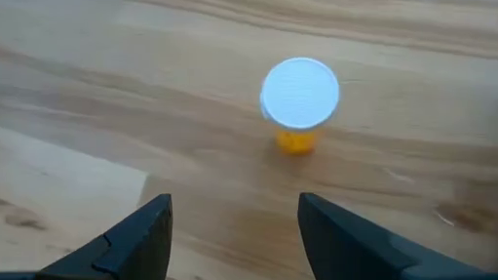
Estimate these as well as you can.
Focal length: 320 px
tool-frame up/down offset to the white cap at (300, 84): up 3.9 centimetres
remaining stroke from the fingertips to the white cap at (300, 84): 1.9 centimetres
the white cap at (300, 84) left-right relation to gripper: right
